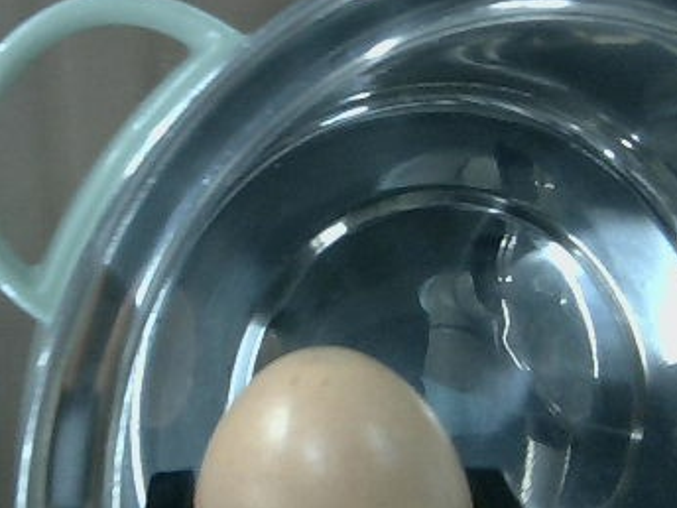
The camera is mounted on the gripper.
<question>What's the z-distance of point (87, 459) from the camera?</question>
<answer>Around 18.8 cm.</answer>
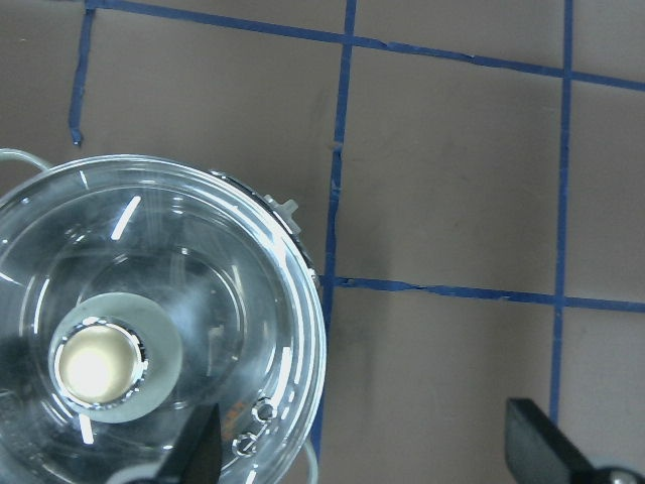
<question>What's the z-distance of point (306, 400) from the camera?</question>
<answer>Around 30.5 cm.</answer>
